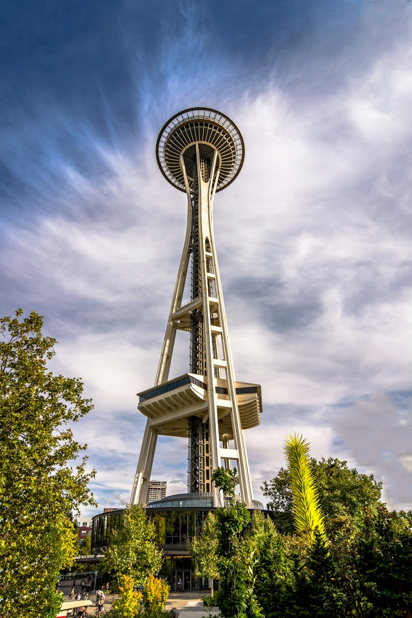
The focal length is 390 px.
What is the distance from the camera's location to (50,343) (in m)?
13.5

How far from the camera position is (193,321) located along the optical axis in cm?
5928

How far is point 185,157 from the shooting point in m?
67.8

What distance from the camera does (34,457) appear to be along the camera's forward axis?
37.3ft

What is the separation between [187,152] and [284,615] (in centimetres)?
6586

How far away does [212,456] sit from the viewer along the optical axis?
42.8 metres

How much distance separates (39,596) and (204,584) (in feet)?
129

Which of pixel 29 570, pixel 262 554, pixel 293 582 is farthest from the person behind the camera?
pixel 262 554

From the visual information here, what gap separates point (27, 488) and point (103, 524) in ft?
162

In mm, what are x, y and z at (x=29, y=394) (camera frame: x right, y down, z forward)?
(-5553, 2682, 12180)

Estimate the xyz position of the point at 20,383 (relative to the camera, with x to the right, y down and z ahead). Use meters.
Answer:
(-5.94, 2.38, 12.37)

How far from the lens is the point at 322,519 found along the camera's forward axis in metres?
10.5

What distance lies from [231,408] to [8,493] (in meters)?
38.2

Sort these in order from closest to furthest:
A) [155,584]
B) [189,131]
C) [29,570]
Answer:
1. [29,570]
2. [155,584]
3. [189,131]

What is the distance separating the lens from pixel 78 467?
494 inches

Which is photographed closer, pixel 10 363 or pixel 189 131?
pixel 10 363

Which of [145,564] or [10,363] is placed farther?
[145,564]

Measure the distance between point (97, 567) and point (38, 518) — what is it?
125 ft

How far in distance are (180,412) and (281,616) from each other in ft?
121

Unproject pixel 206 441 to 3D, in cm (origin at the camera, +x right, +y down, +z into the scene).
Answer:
(3, 1775, 5194)

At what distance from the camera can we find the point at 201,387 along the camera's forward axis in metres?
48.1

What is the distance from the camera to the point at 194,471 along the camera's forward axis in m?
50.2

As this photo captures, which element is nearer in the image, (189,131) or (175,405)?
(175,405)
